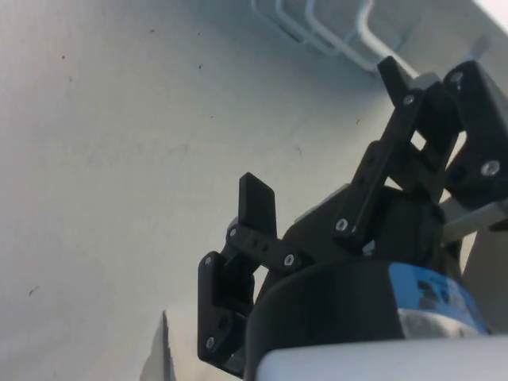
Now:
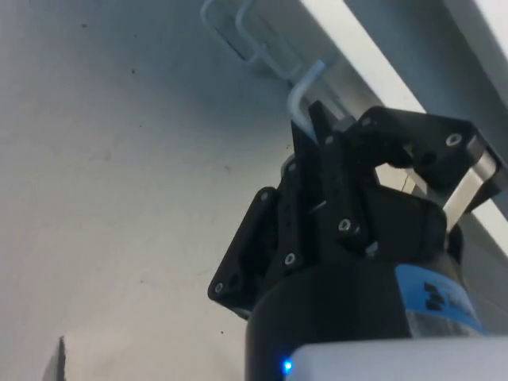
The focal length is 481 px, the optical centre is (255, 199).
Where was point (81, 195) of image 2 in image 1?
[165, 185]
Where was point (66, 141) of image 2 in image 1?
[147, 139]
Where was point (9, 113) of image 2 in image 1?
[97, 119]
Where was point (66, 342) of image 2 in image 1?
[167, 315]
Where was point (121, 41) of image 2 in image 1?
[183, 43]
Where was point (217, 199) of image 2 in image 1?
[289, 180]
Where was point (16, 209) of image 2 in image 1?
[113, 202]
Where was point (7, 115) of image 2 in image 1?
[96, 121]
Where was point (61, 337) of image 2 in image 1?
[163, 311]
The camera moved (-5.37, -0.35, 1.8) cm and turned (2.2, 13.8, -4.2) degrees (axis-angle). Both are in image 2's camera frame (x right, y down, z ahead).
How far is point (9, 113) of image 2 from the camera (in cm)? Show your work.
Match in image 1: (97, 119)
Lens distortion: small
Corrected for the turn = (97, 119) rotated by (-2.2, -13.8, 4.2) degrees = (-37, 113)
Shift in x = -37 - 9 = -46 px
Pixels from centre = -37 - 255 = -292 px
Depth = (focal length * move right - pixels from centre * move ahead) / shift = (481 * (-5.37) - (-292) * 1.8) / (-46) = (-2582.97 - (-525.6)) / (-46) = -2057.37 / (-46) = 44.7 cm
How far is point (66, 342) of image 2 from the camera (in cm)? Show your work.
Match in image 1: (167, 315)
Lens distortion: small
Corrected for the turn = (167, 315) rotated by (-2.2, -13.8, 4.2) degrees = (27, 333)
Shift in x = 27 - 66 = -39 px
Pixels from centre = 27 - 255 = -228 px
Depth = (focal length * move right - pixels from centre * move ahead) / shift = (481 * (-5.37) - (-228) * 1.8) / (-39) = (-2582.97 - (-410.4)) / (-39) = -2172.57 / (-39) = 55.7 cm
